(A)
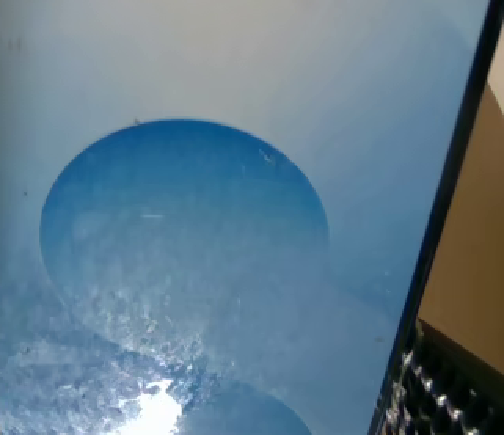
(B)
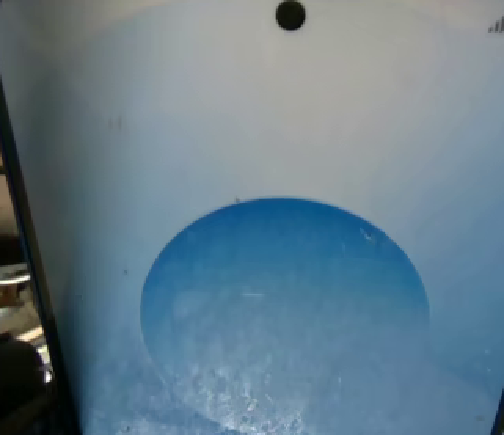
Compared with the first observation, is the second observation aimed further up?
yes

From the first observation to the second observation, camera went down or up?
up

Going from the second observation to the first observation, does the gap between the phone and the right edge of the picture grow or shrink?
grow

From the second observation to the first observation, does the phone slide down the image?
no

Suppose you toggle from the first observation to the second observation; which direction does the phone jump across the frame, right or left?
right

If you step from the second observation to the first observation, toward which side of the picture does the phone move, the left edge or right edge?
left edge

